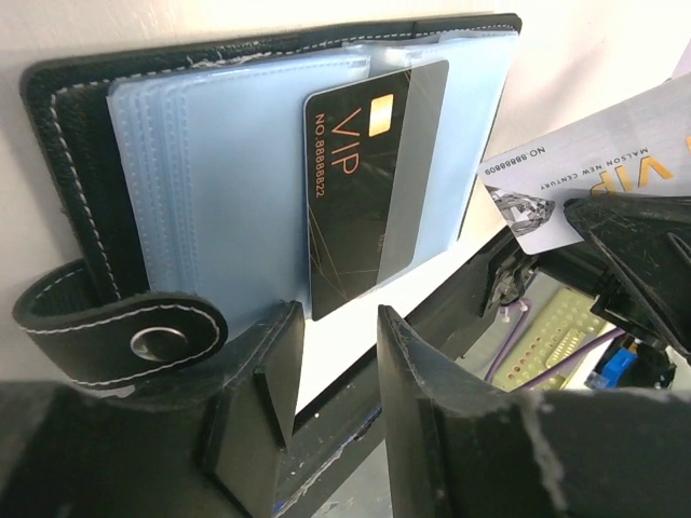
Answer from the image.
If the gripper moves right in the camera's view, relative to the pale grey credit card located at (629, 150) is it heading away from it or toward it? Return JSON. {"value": "toward it"}
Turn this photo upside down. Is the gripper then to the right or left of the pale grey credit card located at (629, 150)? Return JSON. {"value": "right"}
